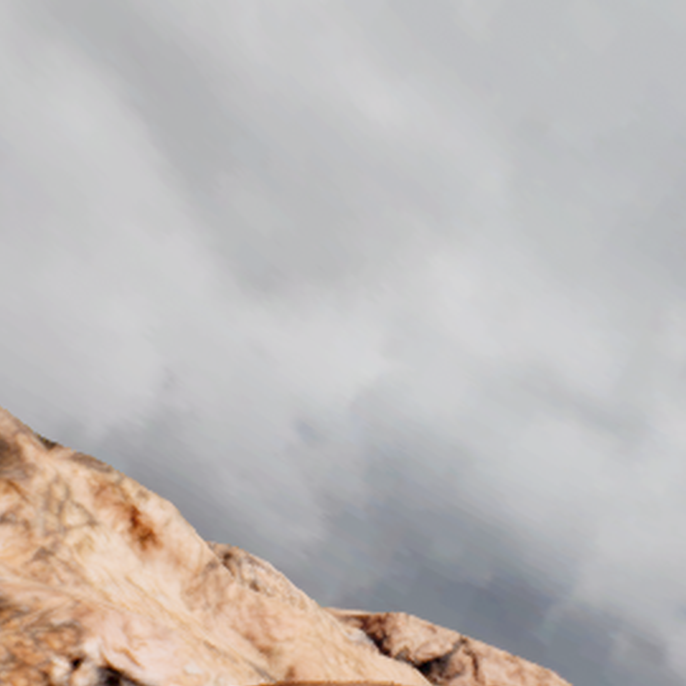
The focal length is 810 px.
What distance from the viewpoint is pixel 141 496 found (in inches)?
1547

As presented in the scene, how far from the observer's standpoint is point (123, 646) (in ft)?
80.0

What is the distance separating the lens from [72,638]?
2340 cm

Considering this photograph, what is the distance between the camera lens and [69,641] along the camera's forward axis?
23.3 m

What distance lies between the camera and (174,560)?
39.1 metres

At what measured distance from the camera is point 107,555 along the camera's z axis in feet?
118

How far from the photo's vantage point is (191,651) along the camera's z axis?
2656cm

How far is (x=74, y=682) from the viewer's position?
22.3m

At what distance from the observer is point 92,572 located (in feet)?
106
